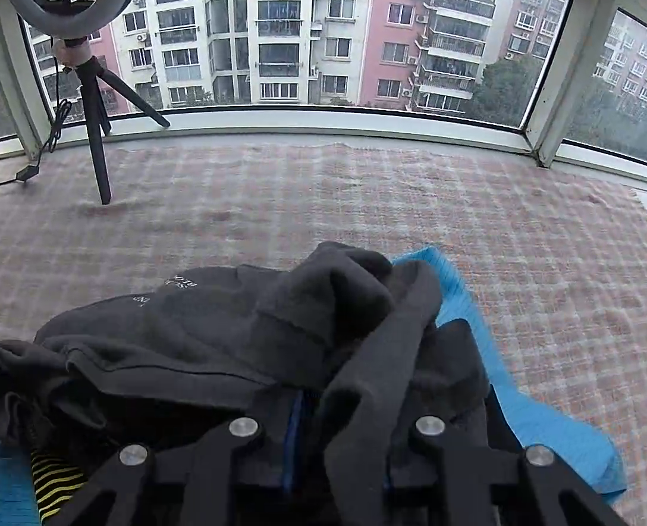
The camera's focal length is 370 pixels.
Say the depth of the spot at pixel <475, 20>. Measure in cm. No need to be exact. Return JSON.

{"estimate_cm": 40}

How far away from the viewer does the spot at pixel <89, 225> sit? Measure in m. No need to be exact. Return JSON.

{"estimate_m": 0.41}

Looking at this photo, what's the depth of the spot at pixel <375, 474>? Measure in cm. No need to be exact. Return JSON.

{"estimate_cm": 7}

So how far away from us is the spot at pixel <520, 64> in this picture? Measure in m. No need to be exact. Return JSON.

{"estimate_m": 0.44}

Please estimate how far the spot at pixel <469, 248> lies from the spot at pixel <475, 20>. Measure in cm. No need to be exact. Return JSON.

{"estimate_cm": 33}

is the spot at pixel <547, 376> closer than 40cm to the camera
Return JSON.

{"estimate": true}

